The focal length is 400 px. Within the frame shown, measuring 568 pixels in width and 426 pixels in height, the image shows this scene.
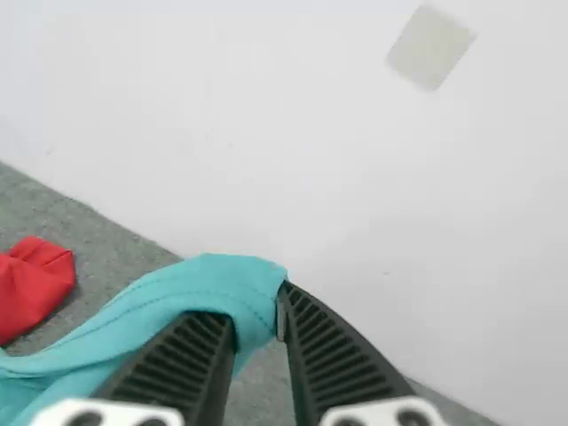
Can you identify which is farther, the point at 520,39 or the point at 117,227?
the point at 117,227

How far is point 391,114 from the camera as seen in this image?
0.39 meters

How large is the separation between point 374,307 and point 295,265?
4.44 inches

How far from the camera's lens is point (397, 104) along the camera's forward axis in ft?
1.25

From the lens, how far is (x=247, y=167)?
1.495ft

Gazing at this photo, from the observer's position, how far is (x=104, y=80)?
0.44 meters

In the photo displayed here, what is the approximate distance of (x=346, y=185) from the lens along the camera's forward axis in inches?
17.11

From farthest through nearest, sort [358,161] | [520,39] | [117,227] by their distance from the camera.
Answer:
[117,227] > [358,161] > [520,39]

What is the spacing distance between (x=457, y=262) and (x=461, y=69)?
0.20 m

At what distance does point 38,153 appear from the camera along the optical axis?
1.646 ft

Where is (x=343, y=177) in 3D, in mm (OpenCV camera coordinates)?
(68, -34, 432)

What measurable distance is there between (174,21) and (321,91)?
16.0 cm

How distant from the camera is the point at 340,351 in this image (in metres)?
0.09

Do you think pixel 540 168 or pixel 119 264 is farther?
pixel 119 264

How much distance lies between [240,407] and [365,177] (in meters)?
0.27

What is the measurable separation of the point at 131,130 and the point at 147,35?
10.5cm

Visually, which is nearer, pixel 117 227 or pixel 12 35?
pixel 12 35

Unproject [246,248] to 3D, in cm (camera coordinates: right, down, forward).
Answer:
(-4.4, 4.9, 51.4)

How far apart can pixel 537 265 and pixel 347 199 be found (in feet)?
0.68

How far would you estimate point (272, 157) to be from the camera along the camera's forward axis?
17.41 inches

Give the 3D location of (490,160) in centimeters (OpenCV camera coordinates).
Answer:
(19.8, -4.7, 38.2)

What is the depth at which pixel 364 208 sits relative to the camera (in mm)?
442

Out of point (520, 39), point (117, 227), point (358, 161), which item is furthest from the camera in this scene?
point (117, 227)
